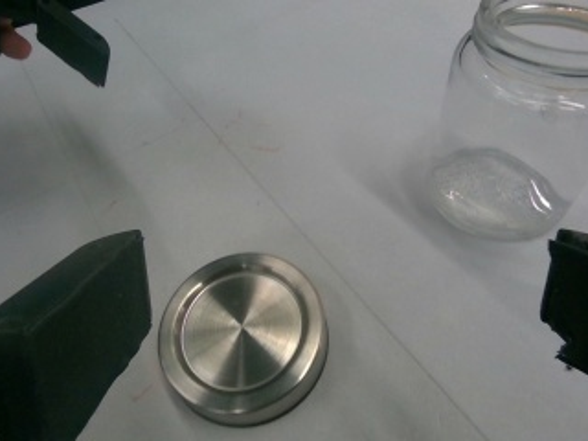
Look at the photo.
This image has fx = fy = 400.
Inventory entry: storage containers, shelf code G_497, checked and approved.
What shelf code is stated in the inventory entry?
G_497

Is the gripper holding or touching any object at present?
The gripper's jaws are open and do not appear to be holding anything.

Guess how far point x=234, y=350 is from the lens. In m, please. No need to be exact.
0.16

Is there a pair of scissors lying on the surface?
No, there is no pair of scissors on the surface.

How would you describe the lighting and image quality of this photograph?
The lighting is dim and even, and the image is slightly soft and grainy.

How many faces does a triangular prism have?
Five faces

